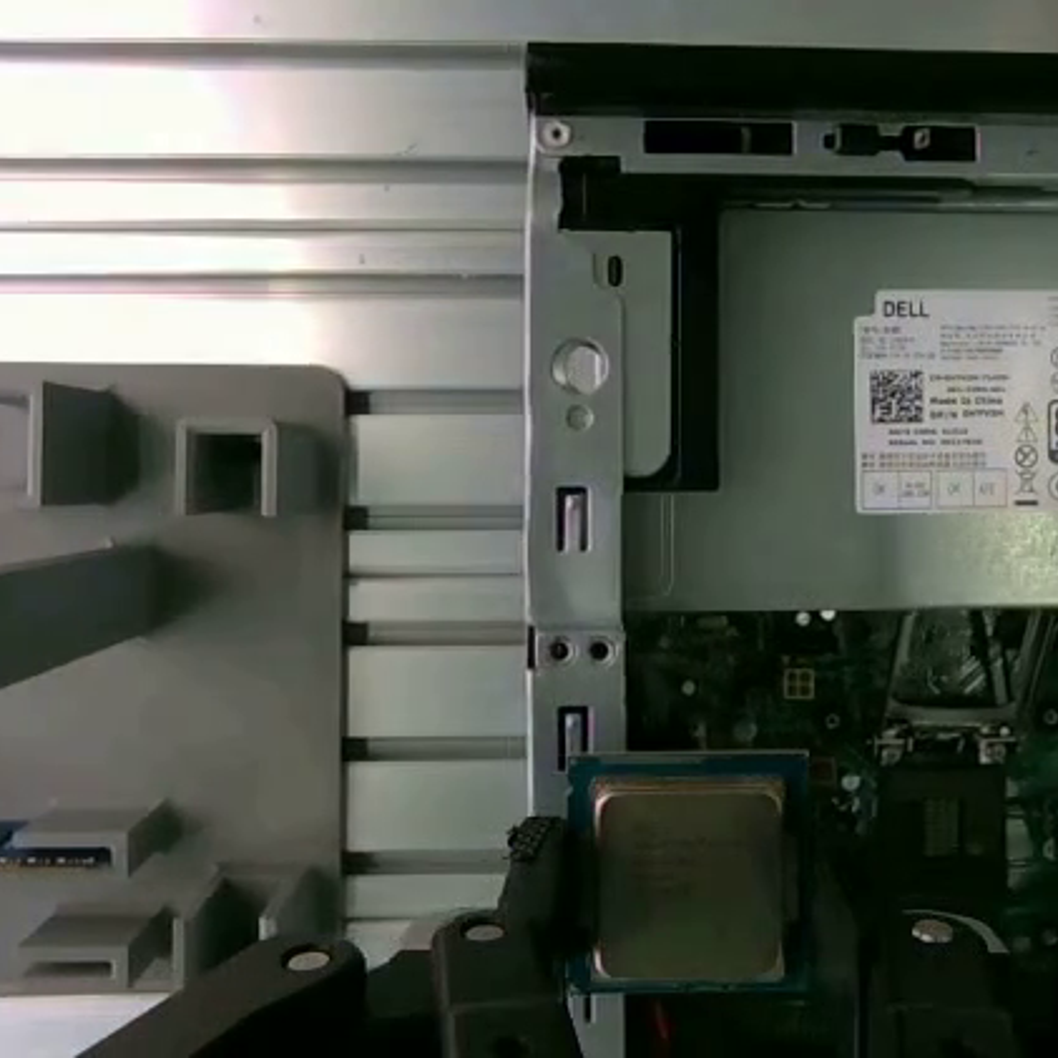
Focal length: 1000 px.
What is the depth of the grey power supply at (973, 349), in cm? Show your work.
Physical span ~ 7.6 cm
Endpoints: (972, 205), (975, 602)
Apparent span = sqrt((975 - 972)**2 + (602 - 205)**2) = 397 px
Distance = focal length * physical span / apparent span = 1000 * 7.6 / 397 = 19.1 cm
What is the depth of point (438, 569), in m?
0.34
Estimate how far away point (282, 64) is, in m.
0.34
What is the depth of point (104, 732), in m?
0.33
